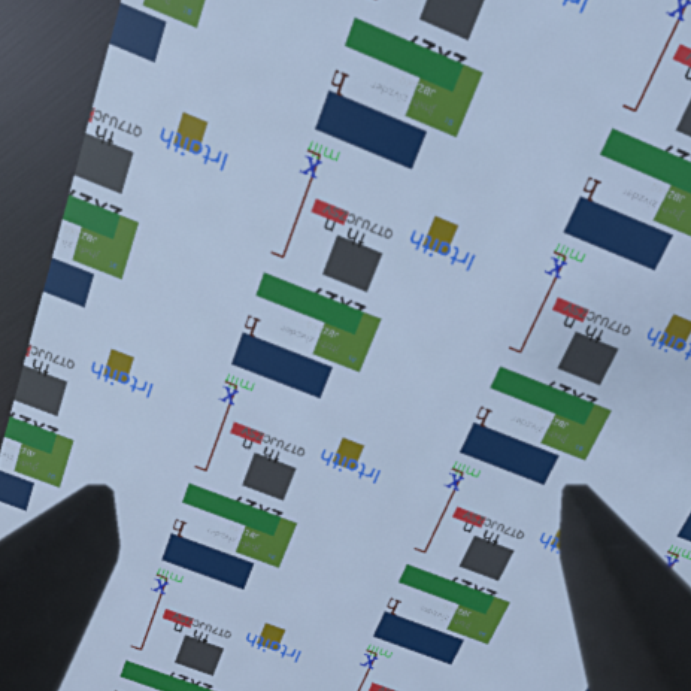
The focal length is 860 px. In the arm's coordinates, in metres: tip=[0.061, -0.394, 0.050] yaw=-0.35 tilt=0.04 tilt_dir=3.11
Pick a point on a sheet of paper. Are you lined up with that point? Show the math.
Sheet of paper: pixel (466, 326)
Where the gripper would land: (389, 312)
Offset right in the image ~ 0.017 m
Offset up in the image ~ -0.003 m
Image right, in the arm's axes = (cos(yaw), sin(yaw)) = (cos(-0.35), sin(-0.35)) = (0.939, -0.343)
Image up, in the arm's axes = (-sin(yaw), cos(yaw)) = (0.343, 0.939)
Move = offset right * image right + offset up * image up = 0.017 * (0.939, -0.343) + (-0.003) * (0.343, 0.939) = (0.015, -0.009) m
New position = tip + move = (0.061, -0.394) + (0.015, -0.009) = (0.076, -0.403) m
Distance to move = sqrt(0.015**2 + (-0.009)**2) = 0.017 m
Lined up (within 0.02 m)? 0.017 < 0.02, so yes
